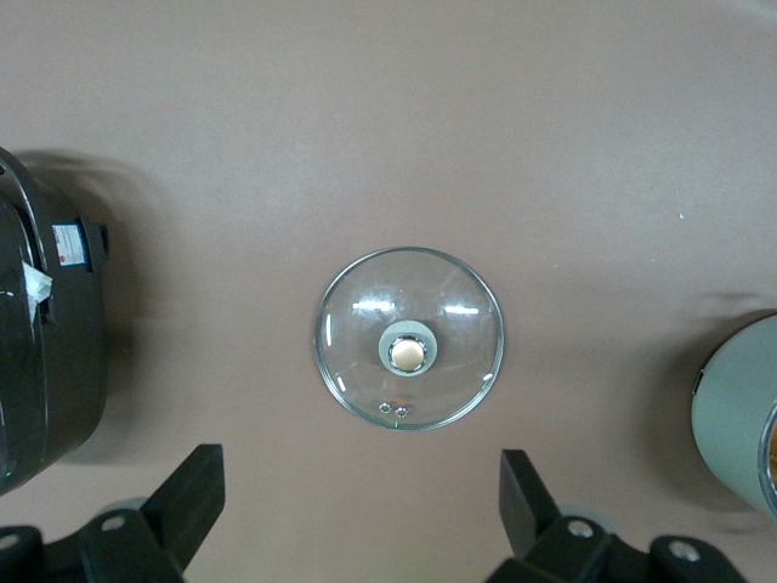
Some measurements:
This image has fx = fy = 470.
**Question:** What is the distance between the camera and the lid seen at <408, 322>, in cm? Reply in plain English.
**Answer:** The z-distance from the camera to the lid seen at <408, 322> is 57.2 centimetres.

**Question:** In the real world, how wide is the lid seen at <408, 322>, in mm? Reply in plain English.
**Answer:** The estimated width of the lid seen at <408, 322> is 240 millimetres.

